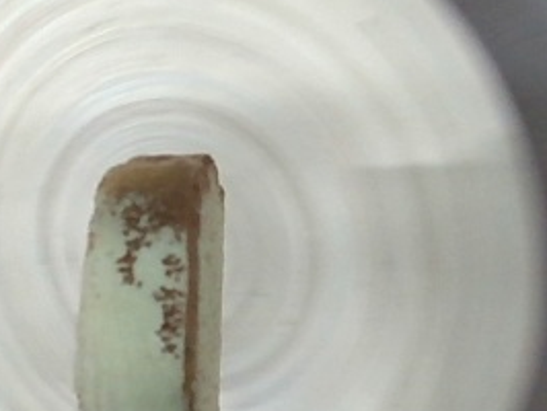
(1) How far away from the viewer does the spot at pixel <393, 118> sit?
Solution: 29.3 cm
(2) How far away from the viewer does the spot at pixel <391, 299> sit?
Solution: 30.7 cm
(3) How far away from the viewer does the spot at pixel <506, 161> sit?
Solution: 27.7 cm
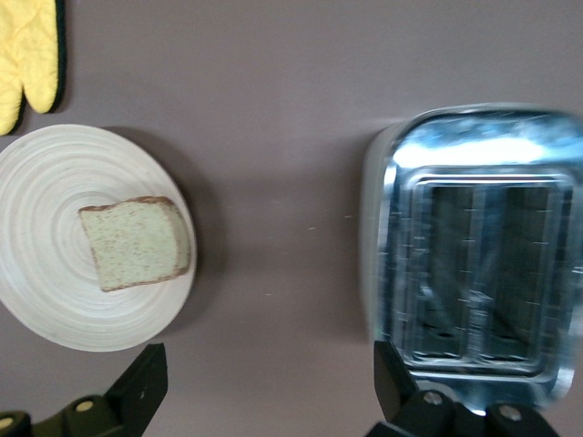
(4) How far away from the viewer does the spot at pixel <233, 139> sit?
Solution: 44.9 cm
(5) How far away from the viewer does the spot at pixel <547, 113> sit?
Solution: 24.0 cm
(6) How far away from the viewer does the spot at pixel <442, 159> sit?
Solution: 25.1 cm
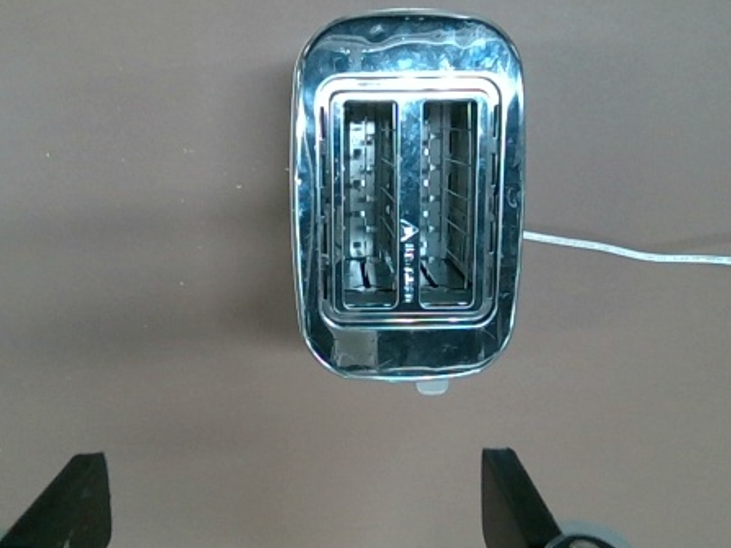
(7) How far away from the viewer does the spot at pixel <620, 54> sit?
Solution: 58.0 cm
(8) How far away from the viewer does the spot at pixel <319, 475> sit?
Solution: 66.1 cm
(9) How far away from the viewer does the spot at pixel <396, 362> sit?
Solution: 44.3 cm
